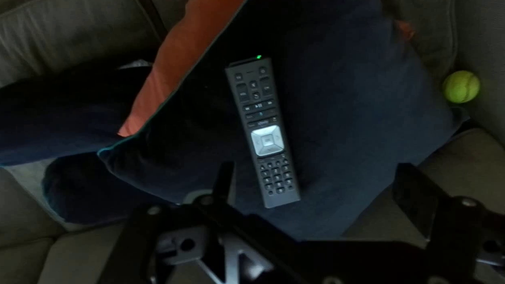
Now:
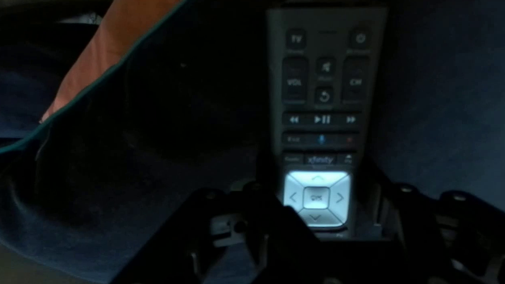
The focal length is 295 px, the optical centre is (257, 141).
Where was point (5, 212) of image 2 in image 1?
[137, 170]
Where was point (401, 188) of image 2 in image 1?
on the gripper
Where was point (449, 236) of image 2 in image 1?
on the gripper
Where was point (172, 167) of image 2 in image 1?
[218, 134]
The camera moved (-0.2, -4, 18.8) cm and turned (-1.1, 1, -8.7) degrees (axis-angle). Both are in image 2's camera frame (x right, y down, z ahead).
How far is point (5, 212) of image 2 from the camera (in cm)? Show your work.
Same point in image 1: (137, 170)
Lens distortion: small
Without the rotation = (137, 170) rotated by (1.1, -1, 8.7) degrees = (129, 146)
Disparity in x = 129 − 5 = 124 px
Pixels from centre = 129 − 257 = -128 px
Depth = (focal length × move right − pixels from centre × move ahead) ÷ disparity = (295 × (-0.2) − (-128) × 18.8) ÷ 124 = (-59 − (-2406.4)) ÷ 124 = 2347.4 ÷ 124 = 18.9 cm
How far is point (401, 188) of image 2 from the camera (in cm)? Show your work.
Same point in image 1: it moves with the camera, so can't triangulate
Depth by eye ≈ 12.5 cm
